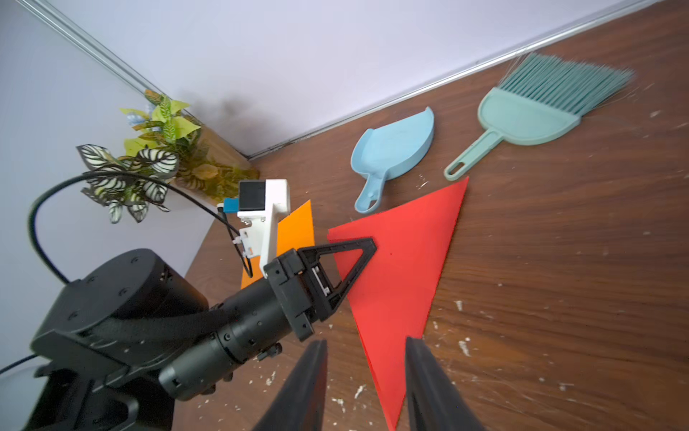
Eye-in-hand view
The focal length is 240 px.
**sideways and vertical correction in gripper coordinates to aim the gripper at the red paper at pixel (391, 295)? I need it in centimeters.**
right by 3.8; down by 10.1

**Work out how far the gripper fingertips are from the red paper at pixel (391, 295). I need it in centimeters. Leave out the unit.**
17.5

